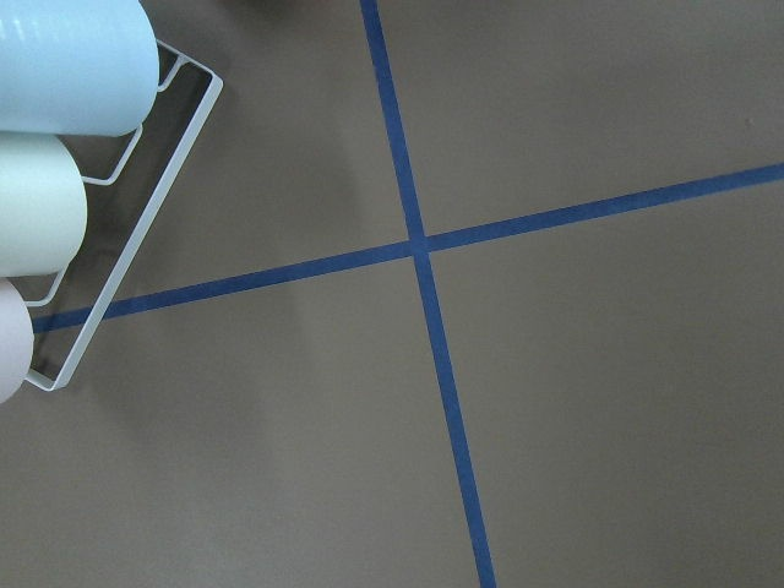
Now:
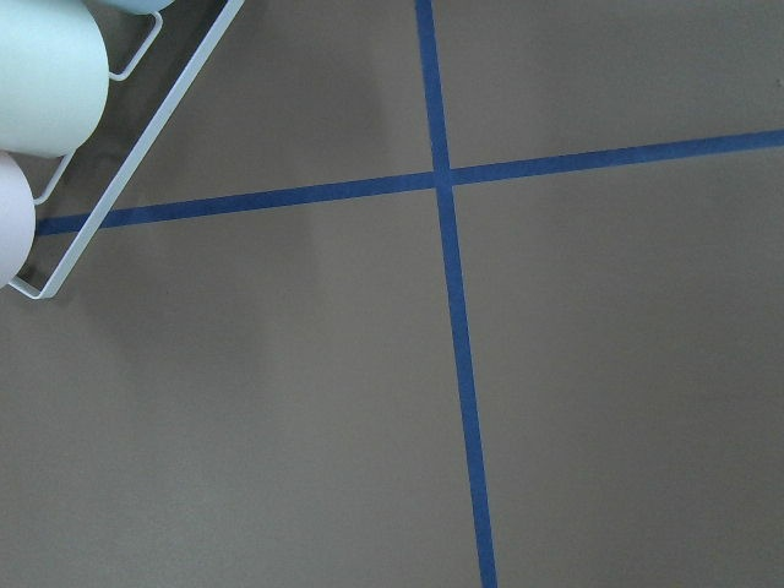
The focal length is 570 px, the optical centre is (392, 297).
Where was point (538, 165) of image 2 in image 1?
[510, 226]
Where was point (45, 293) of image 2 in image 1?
[59, 383]
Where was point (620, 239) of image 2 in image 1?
[598, 291]
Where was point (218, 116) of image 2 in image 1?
[203, 206]
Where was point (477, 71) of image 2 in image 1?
[443, 141]
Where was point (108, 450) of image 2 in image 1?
[126, 524]
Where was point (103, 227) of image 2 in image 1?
[106, 317]
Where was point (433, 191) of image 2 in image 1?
[410, 259]
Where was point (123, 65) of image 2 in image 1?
[110, 170]
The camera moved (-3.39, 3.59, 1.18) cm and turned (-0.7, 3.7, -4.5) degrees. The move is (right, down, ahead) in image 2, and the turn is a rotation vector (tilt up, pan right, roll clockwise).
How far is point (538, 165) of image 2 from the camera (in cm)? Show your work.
Same point in image 1: (510, 226)
Lens distortion: small
Without the rotation = (510, 226) rotated by (0.7, -3.7, 4.5) degrees = (478, 228)
Shift in y = 228 - 165 = 63 px
Pixels from centre = 228 - 297 = -69 px
Depth = (focal length * move down - pixels from centre * move ahead) / shift = (570 * 3.59 - (-69) * 1.18) / 63 = (2046.3 - (-81.42)) / 63 = 2127.72 / 63 = 33.8 cm
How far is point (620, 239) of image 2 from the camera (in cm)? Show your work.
Same point in image 1: (598, 291)
Lens distortion: small
Without the rotation = (598, 291) rotated by (0.7, -3.7, 4.5) degrees = (557, 299)
Shift in x = 557 - 620 = -63 px
Pixels from centre = 557 - 392 = 165 px
Depth = (focal length * move right - pixels from centre * move ahead) / shift = (570 * (-3.39) - 165 * 1.18) / (-63) = (-1932.3 - 194.7) / (-63) = -2127 / (-63) = 33.8 cm
